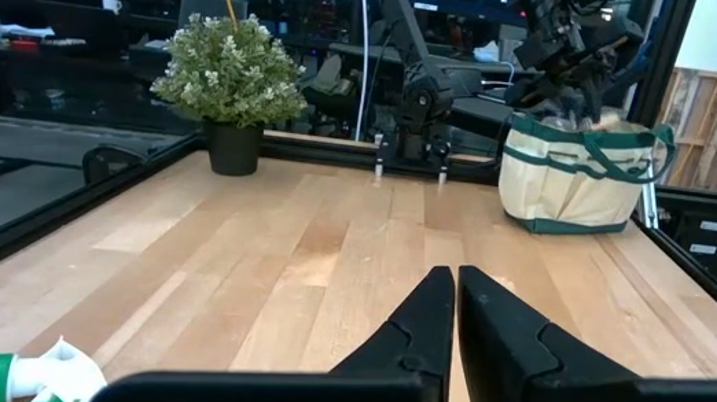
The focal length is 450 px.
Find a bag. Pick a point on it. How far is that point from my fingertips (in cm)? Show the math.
Where the fingertips would meet: pixel (451, 284), depth ~ 11.0 cm
Bag: pixel (573, 177), depth ~ 57.2 cm
Ahead = object depth - fingertip depth = 57.2 - 11.0 = 46.2 cm
Right of the fingertips ~ 20.0 cm
Down from the fingertips ~ -5.7 cm
Straight-line distance = sqrt(ahead**2 + right**2 + down**2) = sqrt(46.2**2 + 20.0**2 + (-5.7)**2) = 50.7 cm
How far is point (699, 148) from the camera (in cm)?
331.3
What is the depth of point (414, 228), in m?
0.582
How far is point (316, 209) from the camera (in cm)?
59.9
